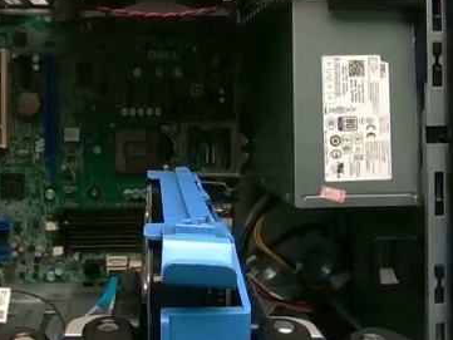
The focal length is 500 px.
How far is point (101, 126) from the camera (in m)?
0.441
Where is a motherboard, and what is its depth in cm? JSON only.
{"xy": [78, 106], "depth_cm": 44.0}
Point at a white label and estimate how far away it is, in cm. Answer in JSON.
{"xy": [358, 146], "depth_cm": 30.6}
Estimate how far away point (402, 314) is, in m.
0.341
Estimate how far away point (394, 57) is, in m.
0.308
